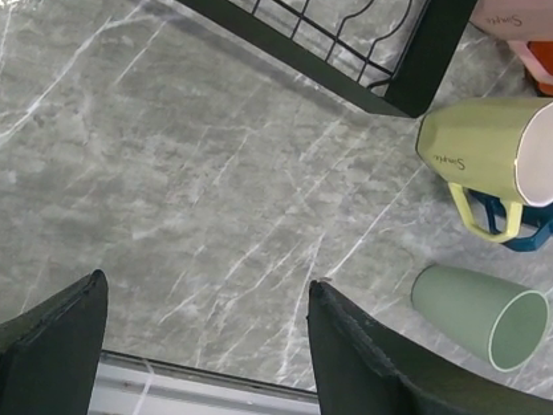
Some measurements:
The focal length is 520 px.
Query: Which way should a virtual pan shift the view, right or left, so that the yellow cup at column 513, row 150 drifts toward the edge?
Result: Left.
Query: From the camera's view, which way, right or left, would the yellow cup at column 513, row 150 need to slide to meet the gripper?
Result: Left.
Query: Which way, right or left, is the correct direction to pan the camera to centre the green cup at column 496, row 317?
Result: Right.
